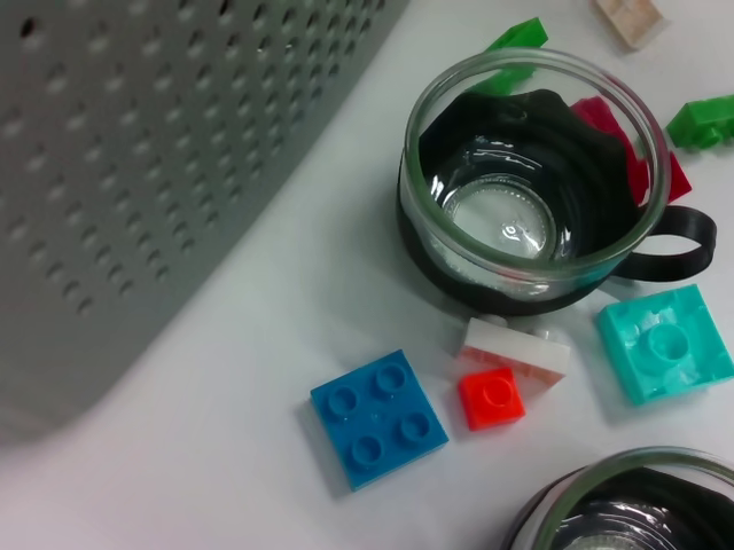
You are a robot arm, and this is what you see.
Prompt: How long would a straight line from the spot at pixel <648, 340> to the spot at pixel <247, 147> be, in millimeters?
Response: around 135 mm

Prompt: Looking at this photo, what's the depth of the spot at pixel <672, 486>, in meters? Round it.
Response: around 0.19 m

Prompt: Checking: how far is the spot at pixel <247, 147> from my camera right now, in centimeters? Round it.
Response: around 19 cm

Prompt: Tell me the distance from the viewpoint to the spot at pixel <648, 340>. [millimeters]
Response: around 219 mm

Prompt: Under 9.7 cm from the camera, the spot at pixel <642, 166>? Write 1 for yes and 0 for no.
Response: 0

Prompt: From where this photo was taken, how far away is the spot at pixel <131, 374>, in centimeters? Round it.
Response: around 21 cm

